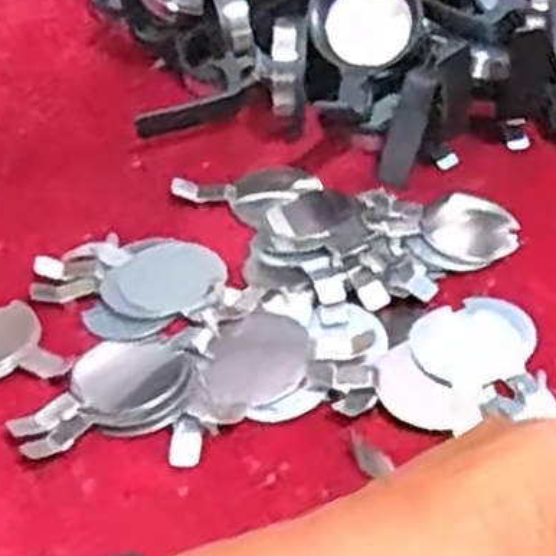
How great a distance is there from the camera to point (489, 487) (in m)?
0.312

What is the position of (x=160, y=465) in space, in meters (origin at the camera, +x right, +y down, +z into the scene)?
(-0.053, 0.088, 0.489)

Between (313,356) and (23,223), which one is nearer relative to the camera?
(313,356)

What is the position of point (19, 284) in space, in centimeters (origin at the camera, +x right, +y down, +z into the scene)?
(-14.3, 0.3, 59.2)

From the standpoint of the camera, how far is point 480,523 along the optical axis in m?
0.306

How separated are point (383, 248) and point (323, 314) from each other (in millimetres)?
57

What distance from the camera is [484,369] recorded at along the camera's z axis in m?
0.497

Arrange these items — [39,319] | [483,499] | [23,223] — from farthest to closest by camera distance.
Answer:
1. [23,223]
2. [39,319]
3. [483,499]

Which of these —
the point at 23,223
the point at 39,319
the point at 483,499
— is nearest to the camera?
the point at 483,499

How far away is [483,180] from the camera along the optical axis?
2.026 ft

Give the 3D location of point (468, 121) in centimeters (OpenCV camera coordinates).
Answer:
(12.2, -10.0, 63.3)

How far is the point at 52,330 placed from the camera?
1.837 ft

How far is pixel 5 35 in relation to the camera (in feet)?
2.683

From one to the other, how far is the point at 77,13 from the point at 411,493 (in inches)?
23.65

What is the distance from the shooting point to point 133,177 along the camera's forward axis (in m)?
0.655

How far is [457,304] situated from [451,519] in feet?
0.796

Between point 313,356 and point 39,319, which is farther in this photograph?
point 39,319

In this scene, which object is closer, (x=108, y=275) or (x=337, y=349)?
(x=337, y=349)

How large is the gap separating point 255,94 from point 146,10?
0.157 metres

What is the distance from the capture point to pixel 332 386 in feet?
1.632

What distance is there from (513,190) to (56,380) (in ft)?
0.939

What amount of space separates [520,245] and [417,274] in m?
0.072

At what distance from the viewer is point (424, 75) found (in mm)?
600
